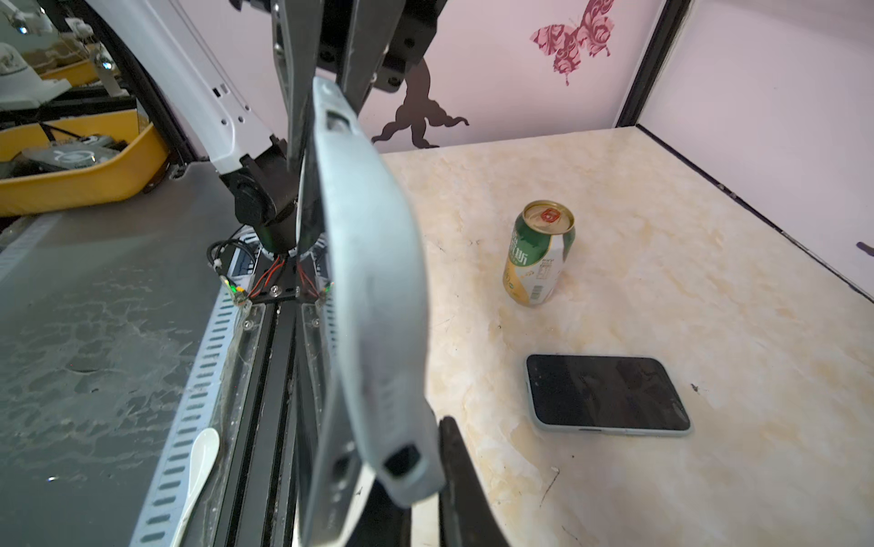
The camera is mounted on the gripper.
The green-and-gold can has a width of 6 cm.
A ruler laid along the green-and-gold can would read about 12 cm.
